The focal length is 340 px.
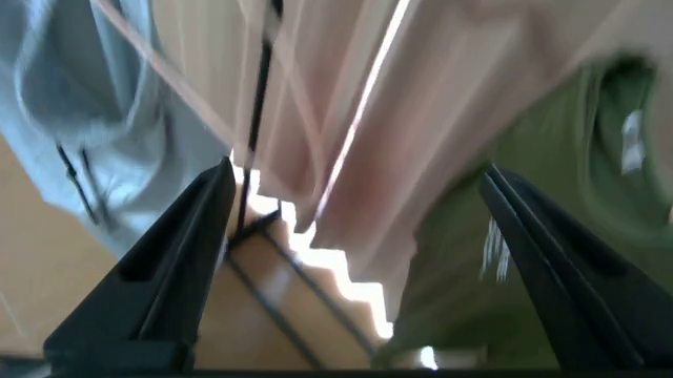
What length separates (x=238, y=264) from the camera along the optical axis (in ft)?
3.63

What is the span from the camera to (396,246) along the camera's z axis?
3.026 feet

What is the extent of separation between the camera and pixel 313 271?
1147mm

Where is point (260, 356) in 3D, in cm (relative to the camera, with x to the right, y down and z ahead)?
(-21.3, 47.0, 96.9)

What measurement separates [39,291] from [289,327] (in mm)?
711

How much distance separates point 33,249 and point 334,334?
0.94 meters

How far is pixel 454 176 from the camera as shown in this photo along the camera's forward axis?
2.307 feet

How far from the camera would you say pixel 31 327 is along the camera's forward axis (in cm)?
90.3

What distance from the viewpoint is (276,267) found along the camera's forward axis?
1.13 m

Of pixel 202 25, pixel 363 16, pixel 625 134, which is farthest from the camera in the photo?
pixel 202 25

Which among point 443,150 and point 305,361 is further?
point 305,361

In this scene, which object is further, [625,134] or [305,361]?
[305,361]

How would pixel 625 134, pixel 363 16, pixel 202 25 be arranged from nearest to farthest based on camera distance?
pixel 625 134 → pixel 363 16 → pixel 202 25

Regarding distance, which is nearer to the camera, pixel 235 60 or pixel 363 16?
pixel 363 16

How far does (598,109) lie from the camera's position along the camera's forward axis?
1.226 ft

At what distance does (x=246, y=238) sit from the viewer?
1.16 m

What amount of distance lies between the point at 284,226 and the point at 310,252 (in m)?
0.13

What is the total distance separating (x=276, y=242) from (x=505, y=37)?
35.51 inches

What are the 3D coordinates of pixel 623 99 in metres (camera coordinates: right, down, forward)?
(0.295, -0.095, 0.351)

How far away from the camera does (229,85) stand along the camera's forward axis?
1059 mm

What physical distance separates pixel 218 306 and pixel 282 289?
19.7cm

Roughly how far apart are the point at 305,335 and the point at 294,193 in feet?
1.44

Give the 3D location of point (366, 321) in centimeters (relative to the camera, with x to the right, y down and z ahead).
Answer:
(9.8, 41.6, 109.0)
